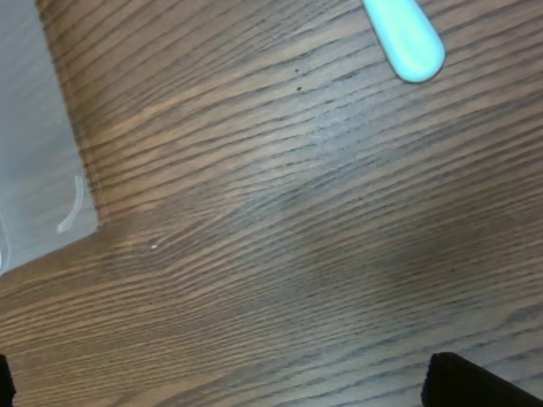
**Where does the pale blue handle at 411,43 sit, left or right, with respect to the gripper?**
Right, no doubt.

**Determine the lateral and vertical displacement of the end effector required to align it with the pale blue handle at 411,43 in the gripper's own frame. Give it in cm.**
You'd move 9.1 centimetres right and 5.9 centimetres up.

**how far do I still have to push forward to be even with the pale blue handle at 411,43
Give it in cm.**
About 14.2 centimetres along the axis.

